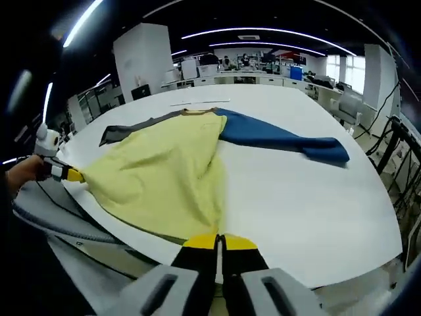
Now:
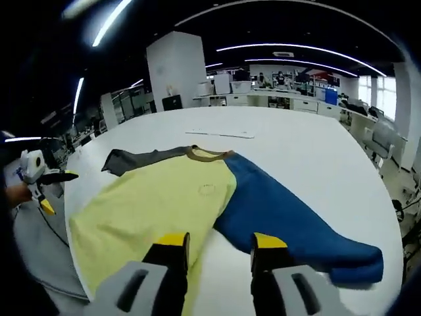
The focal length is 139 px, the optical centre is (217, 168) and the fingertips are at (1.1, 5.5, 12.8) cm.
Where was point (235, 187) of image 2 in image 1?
[227, 120]
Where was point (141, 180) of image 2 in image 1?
[148, 133]
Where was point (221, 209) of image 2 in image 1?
[220, 131]
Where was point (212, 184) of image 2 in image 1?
[209, 123]
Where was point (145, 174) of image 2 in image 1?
[150, 131]
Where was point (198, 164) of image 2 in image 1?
[193, 117]
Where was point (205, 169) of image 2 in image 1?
[201, 118]
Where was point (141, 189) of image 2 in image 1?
[152, 136]
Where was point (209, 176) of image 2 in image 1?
[205, 120]
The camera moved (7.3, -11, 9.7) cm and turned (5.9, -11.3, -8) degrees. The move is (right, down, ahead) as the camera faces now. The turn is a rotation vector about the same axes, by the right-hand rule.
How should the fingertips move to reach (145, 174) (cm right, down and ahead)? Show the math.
Same point in image 1: (150, 131)
Lens distortion: large, but it has little effect on this depth
With the camera's turn undone = (150, 131) rotated by (-5.9, 11.3, 8) degrees = (186, 142)
Disparity in x = 186 - 145 = 41 px
Pixels from centre = 186 - 217 = -31 px
Depth = (focal length · move right - pixels from centre · move ahead) / disparity = (139 · 7.3 - (-31) · 9.7) / 41 = (1014.7 - (-300.7)) / 41 = 1315.4 / 41 = 32.1 cm
Right of the camera ≈ -18.3 cm
Down from the camera ≈ 1.5 cm
Offset = (right, down, depth) - fingertips = (-18.3, 1.5, 32.1) - (1.1, 5.5, 12.8) = (-19.4, -4.0, 19.3) cm
Between the fingers? no
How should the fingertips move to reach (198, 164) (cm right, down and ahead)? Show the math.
Same point in image 1: (193, 117)
Lens distortion: too large to triangulate
Depth by eye ≈ 32.1 cm
Right of the camera = (x - centre x) · depth / focal length = (198 - 217) · 32.1 / 139 = -4.4 cm
Down from the camera = (y - centre y) · depth / focal length = (164 - 168) · 32.1 / 139 = -0.9 cm
Offset = (right, down, depth) - fingertips = (-4.4, -0.9, 32.1) - (1.1, 5.5, 12.8) = (-5.5, -6.4, 19.3) cm
Between the fingers? no
